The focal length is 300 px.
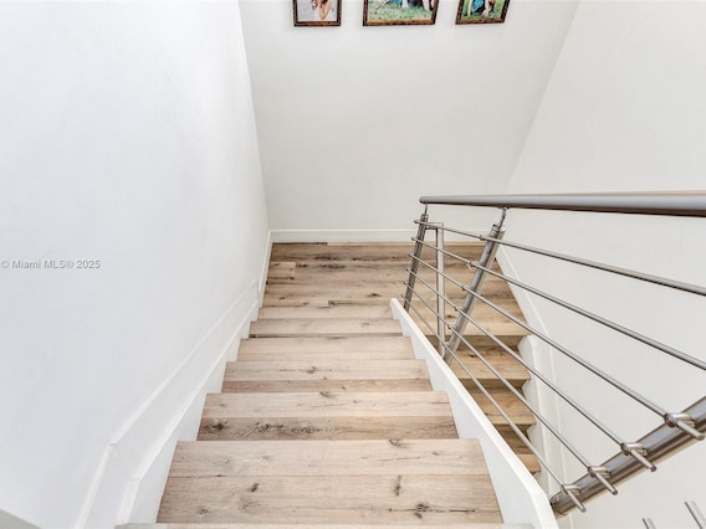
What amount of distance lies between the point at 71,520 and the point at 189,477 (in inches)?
14.1

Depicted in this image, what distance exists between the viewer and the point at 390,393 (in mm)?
1320

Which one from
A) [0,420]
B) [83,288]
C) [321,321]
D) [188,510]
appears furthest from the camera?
[321,321]

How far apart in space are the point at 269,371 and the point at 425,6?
2573 mm

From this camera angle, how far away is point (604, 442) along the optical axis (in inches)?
63.0

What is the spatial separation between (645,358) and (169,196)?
207 cm

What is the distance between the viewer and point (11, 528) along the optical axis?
1.54ft

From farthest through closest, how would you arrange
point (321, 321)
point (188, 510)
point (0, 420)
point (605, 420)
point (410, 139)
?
point (410, 139) → point (321, 321) → point (605, 420) → point (188, 510) → point (0, 420)

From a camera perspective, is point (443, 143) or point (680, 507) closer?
point (680, 507)

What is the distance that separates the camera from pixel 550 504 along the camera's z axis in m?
0.77

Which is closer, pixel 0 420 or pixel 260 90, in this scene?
pixel 0 420

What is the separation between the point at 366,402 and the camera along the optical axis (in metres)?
1.25

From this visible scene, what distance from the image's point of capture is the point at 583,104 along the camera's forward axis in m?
2.07

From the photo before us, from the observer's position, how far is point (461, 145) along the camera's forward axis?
282cm

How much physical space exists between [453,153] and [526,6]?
1.06 m

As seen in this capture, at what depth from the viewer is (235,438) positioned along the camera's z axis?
44.1 inches

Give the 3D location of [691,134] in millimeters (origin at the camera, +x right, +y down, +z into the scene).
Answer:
(1437, -554, 1374)

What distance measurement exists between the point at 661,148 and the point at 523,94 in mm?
1294

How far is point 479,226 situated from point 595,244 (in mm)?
1545

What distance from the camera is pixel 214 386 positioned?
1.40 m

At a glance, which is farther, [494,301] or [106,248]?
[494,301]

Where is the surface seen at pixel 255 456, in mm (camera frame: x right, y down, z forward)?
(-317, 616, 958)

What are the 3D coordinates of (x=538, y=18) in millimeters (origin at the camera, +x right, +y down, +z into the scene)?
(1285, -1721, 2189)
